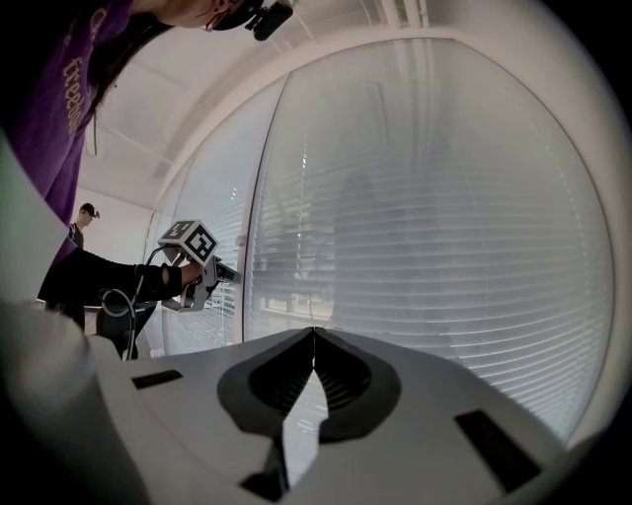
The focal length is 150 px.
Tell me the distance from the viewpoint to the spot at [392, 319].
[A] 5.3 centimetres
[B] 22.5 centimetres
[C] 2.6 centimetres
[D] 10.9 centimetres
B
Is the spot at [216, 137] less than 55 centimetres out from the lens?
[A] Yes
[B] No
B
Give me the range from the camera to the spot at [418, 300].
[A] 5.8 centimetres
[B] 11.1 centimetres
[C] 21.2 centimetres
C
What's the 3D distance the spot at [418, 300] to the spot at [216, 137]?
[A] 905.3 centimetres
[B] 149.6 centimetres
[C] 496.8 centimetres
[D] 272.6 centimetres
B
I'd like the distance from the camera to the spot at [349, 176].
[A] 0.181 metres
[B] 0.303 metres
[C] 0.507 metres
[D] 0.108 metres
B
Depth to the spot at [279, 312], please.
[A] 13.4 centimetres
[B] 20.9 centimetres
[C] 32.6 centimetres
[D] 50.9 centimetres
C
